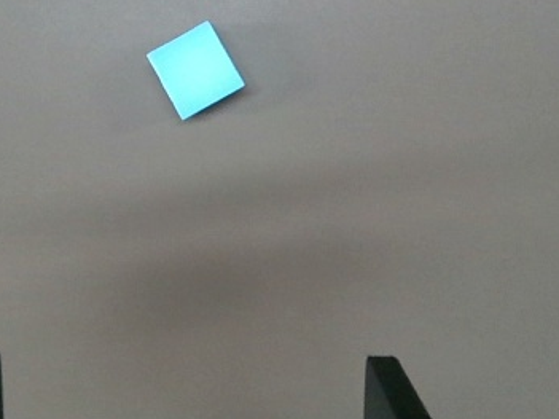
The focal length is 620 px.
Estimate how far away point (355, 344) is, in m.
0.599
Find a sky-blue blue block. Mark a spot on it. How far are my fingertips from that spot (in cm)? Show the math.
Where the fingertips would meet: at (186, 367), depth ≈ 16.4 cm
Sky-blue blue block: at (196, 72), depth ≈ 52.8 cm
Ahead = object depth - fingertip depth = 52.8 - 16.4 = 36.4 cm
Right of the fingertips ≈ -1.4 cm
Down from the fingertips ≈ -11.5 cm
Straight-line distance = √(ahead² + right² + down²) = √(36.4² + (-1.4)² + (-11.5)²) = 38.2 cm
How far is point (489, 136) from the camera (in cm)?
56.9
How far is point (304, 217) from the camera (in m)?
0.582
